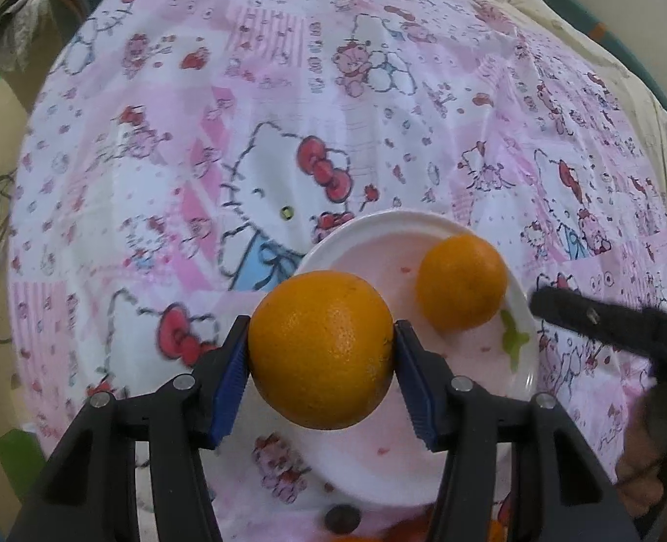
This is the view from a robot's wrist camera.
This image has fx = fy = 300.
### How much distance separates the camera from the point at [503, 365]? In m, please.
It's about 0.199 m away.

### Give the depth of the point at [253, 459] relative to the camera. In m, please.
Roughly 0.146 m from the viewpoint.

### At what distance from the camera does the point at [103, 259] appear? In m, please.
Depth: 0.142 m.

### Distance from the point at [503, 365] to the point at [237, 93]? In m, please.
0.306 m or so.

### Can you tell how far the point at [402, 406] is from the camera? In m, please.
I'd say 0.183 m.

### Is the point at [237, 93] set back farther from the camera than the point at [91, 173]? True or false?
True.

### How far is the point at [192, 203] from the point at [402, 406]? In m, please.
Estimated: 0.190 m.

